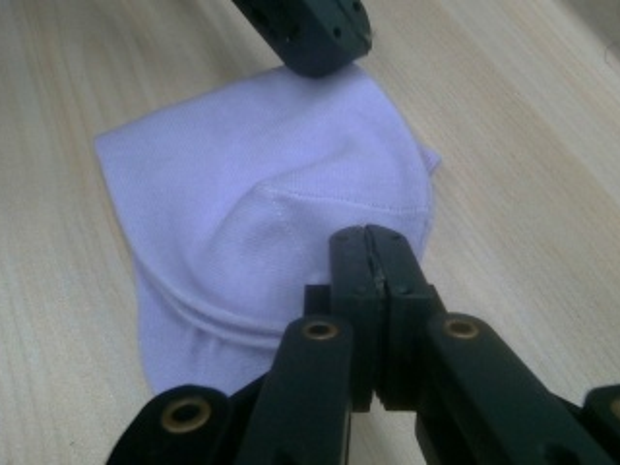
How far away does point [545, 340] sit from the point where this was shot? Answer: Approx. 11.5 centimetres
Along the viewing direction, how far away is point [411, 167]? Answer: Approx. 10.1 centimetres
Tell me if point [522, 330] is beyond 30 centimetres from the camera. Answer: No
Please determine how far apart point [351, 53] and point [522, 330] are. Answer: Approx. 9.2 centimetres
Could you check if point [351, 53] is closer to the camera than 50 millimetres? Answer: No
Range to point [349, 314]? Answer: Approx. 7.0 centimetres
